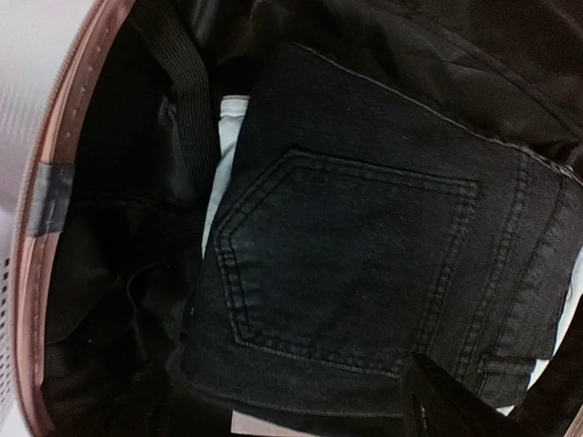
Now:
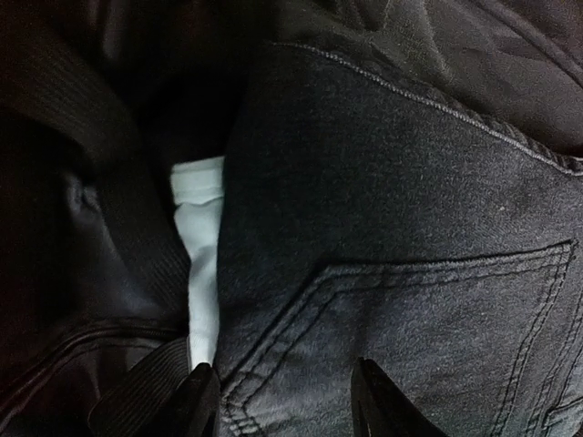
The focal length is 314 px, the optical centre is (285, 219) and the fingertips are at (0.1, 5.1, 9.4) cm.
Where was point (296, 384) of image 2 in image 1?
[265, 227]
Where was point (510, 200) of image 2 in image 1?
[414, 135]
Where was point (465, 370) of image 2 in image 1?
[391, 266]
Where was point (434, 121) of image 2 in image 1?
[361, 84]
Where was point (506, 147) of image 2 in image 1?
[415, 106]
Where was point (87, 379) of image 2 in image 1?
[129, 229]
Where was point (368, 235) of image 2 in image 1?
[316, 136]
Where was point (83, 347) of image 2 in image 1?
[136, 204]
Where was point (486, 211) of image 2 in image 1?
[392, 137]
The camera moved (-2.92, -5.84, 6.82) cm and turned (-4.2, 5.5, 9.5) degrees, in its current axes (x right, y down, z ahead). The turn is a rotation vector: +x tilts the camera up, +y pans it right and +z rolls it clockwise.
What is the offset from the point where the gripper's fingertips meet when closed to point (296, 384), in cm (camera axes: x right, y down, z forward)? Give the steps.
Match in image 1: (265, 227)
Lens distortion: too large to triangulate
Depth by eye ≈ 9.0 cm
Right of the camera ≈ 0.4 cm
Down from the camera ≈ 5.2 cm
Offset = (right, down, depth) - fingertips = (0.4, 5.2, 9.0) - (0.1, 5.1, 9.4) = (0.3, 0.1, -0.4) cm
If I closed now, would that point be between the fingertips? yes
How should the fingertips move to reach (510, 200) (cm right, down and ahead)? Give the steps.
Match in image 1: (414, 135)
Lens distortion: too large to triangulate
Depth by eye ≈ 8.5 cm
Right of the camera ≈ 7.4 cm
Down from the camera ≈ -0.6 cm
Offset = (right, down, depth) - fingertips = (7.4, -0.6, 8.5) - (0.1, 5.1, 9.4) = (7.3, -5.7, -0.9) cm
If I closed now, would that point be between the fingertips? no
